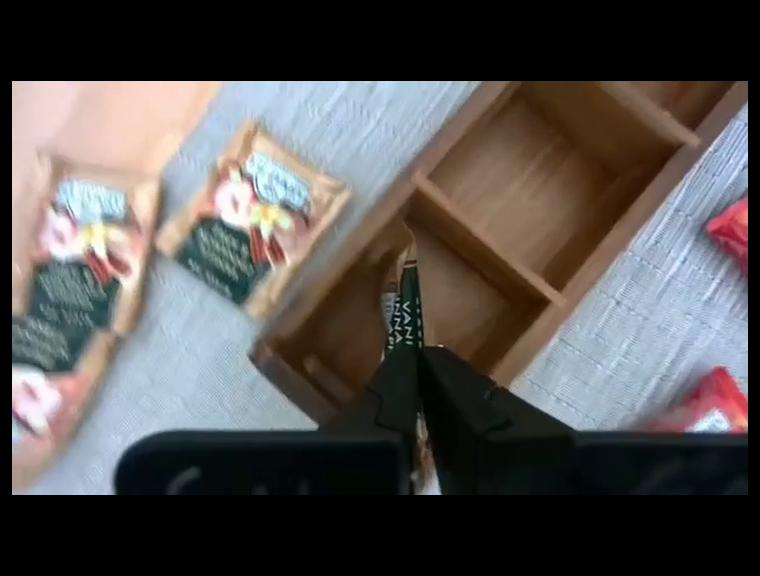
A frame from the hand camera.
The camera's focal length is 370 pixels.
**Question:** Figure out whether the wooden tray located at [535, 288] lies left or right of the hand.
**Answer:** right

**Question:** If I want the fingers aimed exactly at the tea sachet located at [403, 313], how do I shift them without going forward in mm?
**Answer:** left by 5 mm, up by 12 mm

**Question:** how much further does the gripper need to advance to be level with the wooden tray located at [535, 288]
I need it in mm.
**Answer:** approximately 32 mm

